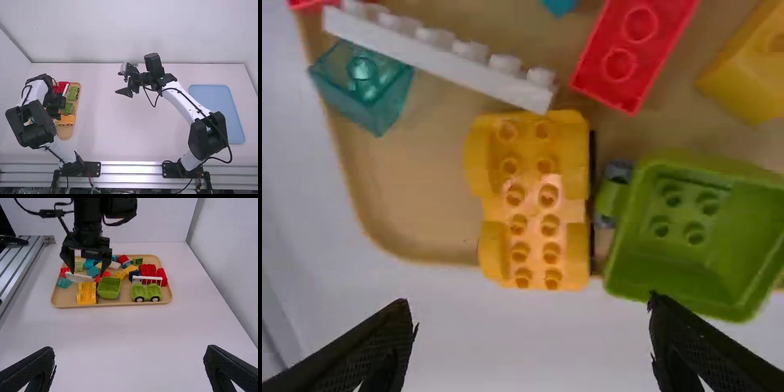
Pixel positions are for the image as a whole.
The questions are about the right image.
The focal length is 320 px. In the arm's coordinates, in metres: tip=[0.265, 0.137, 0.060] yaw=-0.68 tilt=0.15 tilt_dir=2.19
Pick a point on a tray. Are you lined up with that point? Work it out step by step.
Tray: pixel (425, 196)
Where the gripper would land: (550, 219)
Error right in the image ~ -0.077 m
Error up in the image ~ -0.006 m (as if seen from straight overhead; perspective puts the point's pixel above the landing spot)
Image right, in the arm's axes = (cos(yaw), sin(yaw)) = (cos(-0.68), sin(-0.68)) = (0.778, -0.629)
Image up, in the arm's axes = (-sin(yaw), cos(yaw)) = (0.629, 0.778)
Move = error right * image right + error up * image up = -0.077 * (0.778, -0.629) + (-0.006) * (0.629, 0.778) = (-0.064, 0.044) m
New position = tip + move = (0.265, 0.137) + (-0.064, 0.044) = (0.201, 0.181) m
Distance to move = sqrt((-0.064)**2 + 0.044**2) = 0.078 m
Lined up (within 0.02 m)? 0.078 >= 0.02, so no
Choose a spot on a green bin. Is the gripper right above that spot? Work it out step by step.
Green bin: pixel (687, 245)
Where the gripper would land: (550, 219)
Error right in the image ~ 0.063 m
Error up in the image ~ -0.007 m
Image right, in the arm's axes = (cos(yaw), sin(yaw)) = (cos(-0.68), sin(-0.68)) = (0.778, -0.629)
Image up, in the arm's axes = (-sin(yaw), cos(yaw)) = (0.629, 0.778)
Move = error right * image right + error up * image up = 0.063 * (0.778, -0.629) + (-0.007) * (0.629, 0.778) = (0.045, -0.045) m
New position = tip + move = (0.265, 0.137) + (0.045, -0.045) = (0.310, 0.092) m
Distance to move = sqrt(0.045**2 + (-0.045)**2) = 0.064 m
Lined up (within 0.02 m)? 0.064 >= 0.02, so no
